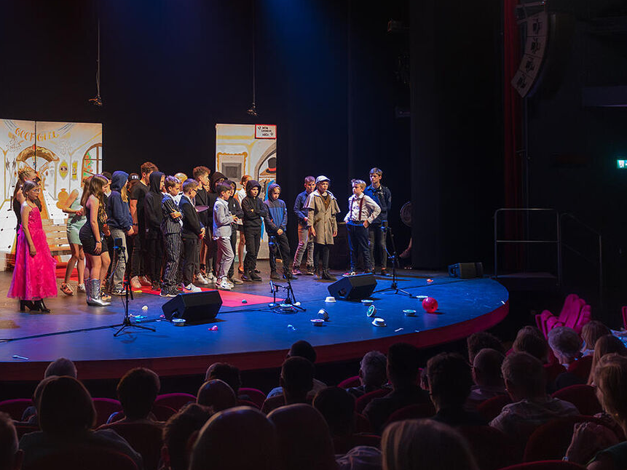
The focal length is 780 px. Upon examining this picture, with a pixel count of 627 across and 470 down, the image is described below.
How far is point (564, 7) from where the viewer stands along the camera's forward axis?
1404 cm

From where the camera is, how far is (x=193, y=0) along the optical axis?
1574 cm

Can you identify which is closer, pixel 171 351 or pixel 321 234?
pixel 171 351

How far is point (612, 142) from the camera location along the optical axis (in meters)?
14.6

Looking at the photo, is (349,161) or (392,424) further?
(349,161)

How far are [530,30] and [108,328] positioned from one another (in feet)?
30.1

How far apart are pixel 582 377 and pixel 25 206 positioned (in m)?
6.35

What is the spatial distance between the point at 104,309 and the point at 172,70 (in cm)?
721

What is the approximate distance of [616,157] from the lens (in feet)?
48.0

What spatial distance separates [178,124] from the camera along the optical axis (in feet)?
52.0

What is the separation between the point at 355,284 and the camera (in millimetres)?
10335

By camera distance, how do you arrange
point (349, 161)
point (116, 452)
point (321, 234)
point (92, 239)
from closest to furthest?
point (116, 452) → point (92, 239) → point (321, 234) → point (349, 161)

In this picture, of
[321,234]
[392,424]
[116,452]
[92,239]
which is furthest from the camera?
[321,234]

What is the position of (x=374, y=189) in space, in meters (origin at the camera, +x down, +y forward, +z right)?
(-0.83, 14.07, 1.11)

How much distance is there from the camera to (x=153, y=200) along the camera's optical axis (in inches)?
452

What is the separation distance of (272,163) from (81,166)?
4.27 metres

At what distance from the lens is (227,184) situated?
12.4 metres

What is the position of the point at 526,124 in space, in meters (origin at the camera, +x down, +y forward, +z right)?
(-2.05, 14.36, 3.92)

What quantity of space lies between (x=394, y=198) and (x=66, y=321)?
9.81m

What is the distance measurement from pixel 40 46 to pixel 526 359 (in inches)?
499

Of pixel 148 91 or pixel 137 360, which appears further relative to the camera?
pixel 148 91

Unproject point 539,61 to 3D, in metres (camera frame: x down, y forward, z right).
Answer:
(-3.01, 13.43, 3.91)

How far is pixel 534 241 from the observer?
1380 centimetres
